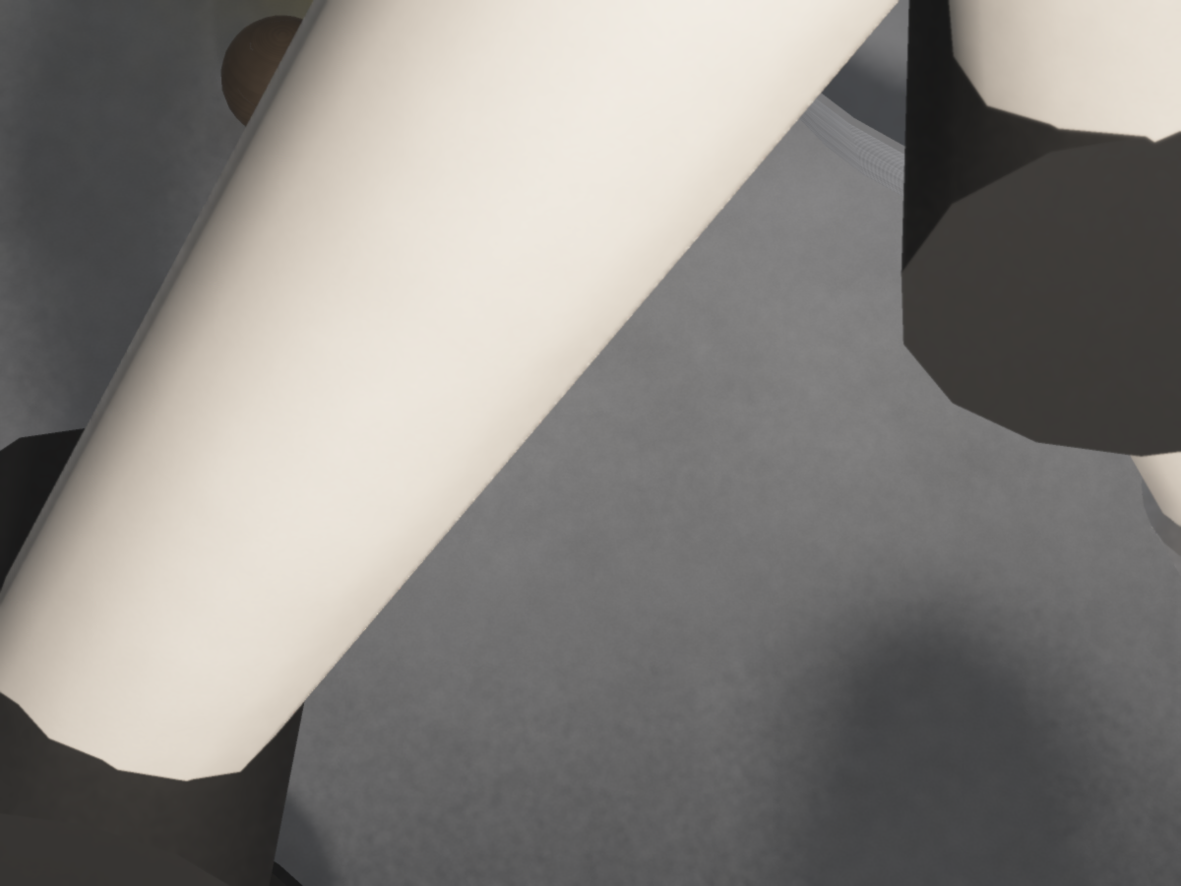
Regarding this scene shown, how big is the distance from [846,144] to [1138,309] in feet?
1.44

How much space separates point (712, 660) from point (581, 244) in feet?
1.34

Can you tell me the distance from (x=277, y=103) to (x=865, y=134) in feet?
1.52

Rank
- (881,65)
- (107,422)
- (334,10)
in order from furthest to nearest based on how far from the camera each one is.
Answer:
(881,65) → (107,422) → (334,10)

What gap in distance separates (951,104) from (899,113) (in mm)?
475

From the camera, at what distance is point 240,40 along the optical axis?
0.72m

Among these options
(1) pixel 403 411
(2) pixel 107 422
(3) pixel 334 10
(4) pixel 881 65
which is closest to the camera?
(3) pixel 334 10

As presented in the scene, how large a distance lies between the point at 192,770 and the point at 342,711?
0.26 m

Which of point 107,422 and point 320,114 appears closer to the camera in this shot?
point 320,114

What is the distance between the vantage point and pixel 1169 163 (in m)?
0.29

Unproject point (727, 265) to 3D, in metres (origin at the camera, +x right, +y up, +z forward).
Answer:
(0.044, 0.058, 0.736)

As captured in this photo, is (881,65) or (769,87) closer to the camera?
(769,87)

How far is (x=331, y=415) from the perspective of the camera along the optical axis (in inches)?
11.34

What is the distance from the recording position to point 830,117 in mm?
728

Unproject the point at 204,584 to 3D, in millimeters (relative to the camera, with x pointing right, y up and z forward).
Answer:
(-56, -20, 327)

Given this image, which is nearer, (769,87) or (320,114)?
(769,87)

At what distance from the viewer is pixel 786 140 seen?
0.77 meters

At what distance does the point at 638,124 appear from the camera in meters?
0.24

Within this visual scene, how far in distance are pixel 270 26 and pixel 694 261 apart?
0.15m

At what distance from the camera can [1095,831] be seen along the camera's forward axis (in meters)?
0.64

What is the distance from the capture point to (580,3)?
226mm

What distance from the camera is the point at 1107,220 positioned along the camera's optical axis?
298 mm

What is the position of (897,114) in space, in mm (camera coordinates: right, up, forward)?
(105, 112, 776)
